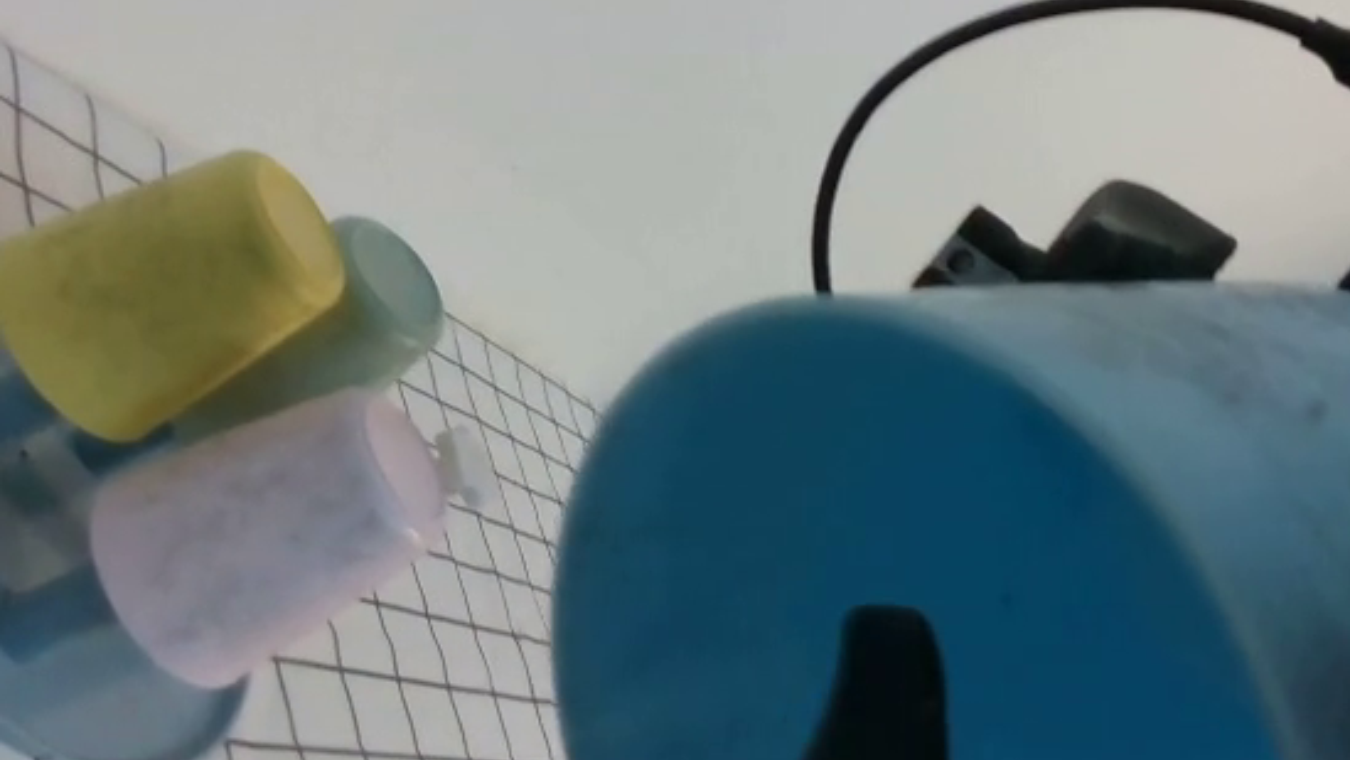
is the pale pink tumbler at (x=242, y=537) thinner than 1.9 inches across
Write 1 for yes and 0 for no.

0

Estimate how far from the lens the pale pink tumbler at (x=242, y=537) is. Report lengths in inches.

Its depth is about 16.6 inches.

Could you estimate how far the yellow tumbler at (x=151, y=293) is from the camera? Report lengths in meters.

I'd say 0.433 meters.

